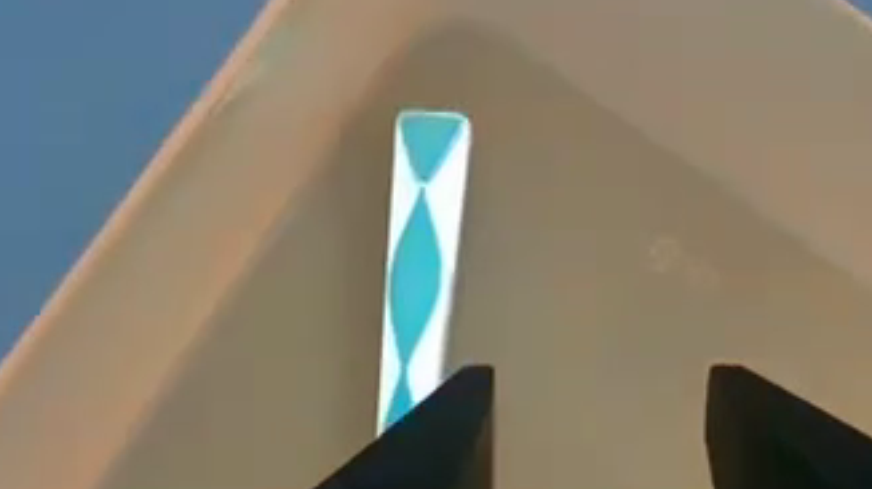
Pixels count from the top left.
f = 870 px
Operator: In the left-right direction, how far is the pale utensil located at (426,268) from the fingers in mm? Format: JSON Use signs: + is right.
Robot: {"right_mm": -28}
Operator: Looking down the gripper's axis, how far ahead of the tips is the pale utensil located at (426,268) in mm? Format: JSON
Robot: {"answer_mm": 60}
